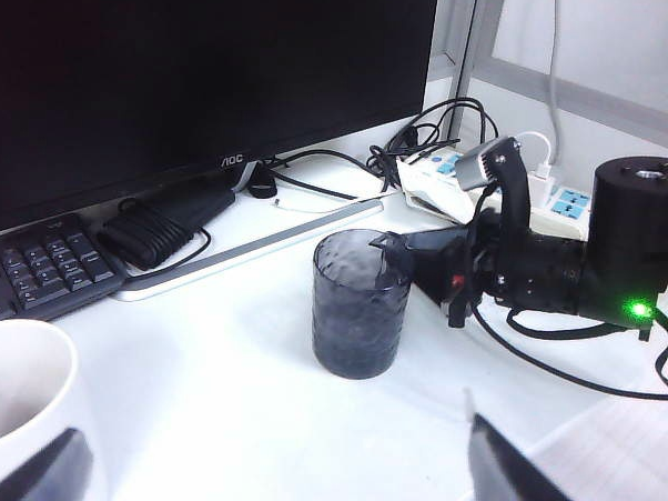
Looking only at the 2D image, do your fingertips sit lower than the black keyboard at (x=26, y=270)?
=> Yes.
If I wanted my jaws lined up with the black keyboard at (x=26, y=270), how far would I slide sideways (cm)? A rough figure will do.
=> Left: 26 centimeters.
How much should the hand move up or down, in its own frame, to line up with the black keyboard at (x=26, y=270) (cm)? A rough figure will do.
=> Down: 17 centimeters.
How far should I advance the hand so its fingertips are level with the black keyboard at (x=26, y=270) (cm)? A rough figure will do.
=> 32 centimeters.
